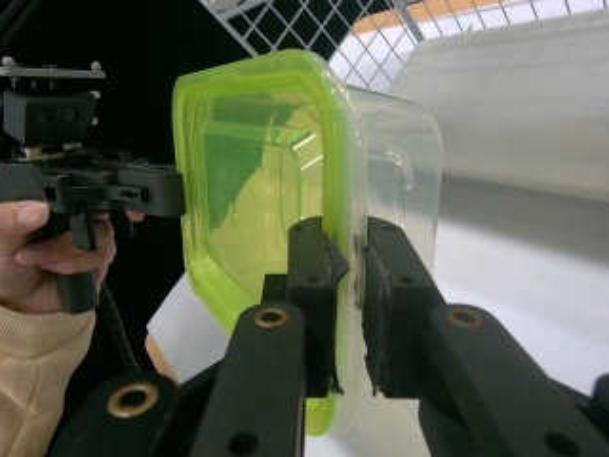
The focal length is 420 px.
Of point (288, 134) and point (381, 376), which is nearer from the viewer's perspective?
point (381, 376)

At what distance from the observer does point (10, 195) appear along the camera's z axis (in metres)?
0.253

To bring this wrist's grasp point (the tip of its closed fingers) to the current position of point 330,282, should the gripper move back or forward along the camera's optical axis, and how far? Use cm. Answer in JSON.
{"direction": "back", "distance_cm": 3.5}

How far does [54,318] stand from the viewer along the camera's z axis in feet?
1.078

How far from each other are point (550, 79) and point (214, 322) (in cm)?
38.8

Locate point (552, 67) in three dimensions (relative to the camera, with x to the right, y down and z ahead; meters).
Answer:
(0.192, -0.124, 0.315)

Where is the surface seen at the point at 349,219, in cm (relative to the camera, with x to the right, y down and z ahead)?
(1.1, -0.2, 9.7)

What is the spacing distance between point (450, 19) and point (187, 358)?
471 mm

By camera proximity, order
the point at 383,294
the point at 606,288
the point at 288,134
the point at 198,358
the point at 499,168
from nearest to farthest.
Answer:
the point at 383,294 → the point at 288,134 → the point at 606,288 → the point at 499,168 → the point at 198,358

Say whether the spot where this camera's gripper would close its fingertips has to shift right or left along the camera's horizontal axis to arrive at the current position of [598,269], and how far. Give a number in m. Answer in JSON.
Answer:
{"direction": "right", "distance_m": 0.159}

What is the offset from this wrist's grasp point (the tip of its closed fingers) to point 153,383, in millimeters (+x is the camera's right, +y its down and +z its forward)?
(-31, 15, -55)

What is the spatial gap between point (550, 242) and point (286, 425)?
0.864ft

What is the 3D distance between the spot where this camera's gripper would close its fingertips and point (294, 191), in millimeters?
73

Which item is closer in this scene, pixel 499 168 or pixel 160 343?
pixel 499 168

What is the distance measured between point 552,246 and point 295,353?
9.89 inches

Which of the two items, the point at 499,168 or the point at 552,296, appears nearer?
the point at 552,296

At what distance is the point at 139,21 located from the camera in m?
0.985

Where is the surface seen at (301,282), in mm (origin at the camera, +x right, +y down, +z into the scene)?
(0, 10, 76)

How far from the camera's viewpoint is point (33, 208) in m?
0.242

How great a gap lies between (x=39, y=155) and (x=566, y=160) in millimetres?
346

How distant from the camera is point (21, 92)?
260 mm

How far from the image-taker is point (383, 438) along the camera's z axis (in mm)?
267

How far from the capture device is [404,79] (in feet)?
1.437

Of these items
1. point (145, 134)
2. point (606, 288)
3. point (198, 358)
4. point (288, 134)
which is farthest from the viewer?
point (145, 134)

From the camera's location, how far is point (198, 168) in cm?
22.7

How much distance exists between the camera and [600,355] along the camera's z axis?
0.700 ft

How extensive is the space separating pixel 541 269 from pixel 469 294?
0.047 m
